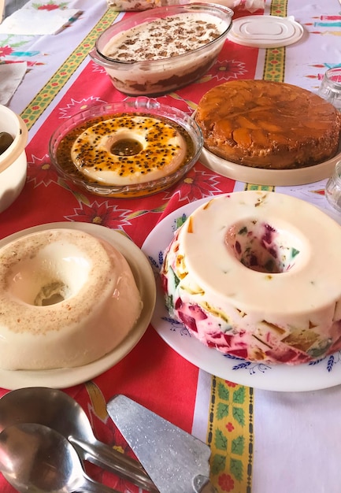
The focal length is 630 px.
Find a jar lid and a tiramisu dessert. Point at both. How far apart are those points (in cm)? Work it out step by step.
Jar lid: pixel (265, 31), depth ~ 136.1 cm
Tiramisu dessert: pixel (164, 48), depth ~ 121.8 cm
Offset in the image plane ~ 23.4 cm
Depth offset = 136.1 - 121.8 = 14.3 cm
Total distance = sqrt(offset in the image plane**2 + depth offset**2) = sqrt(23.4**2 + 14.3**2) = 27.4 cm
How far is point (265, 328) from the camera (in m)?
0.759
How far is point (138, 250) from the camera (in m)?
0.888
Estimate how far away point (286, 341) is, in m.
0.763
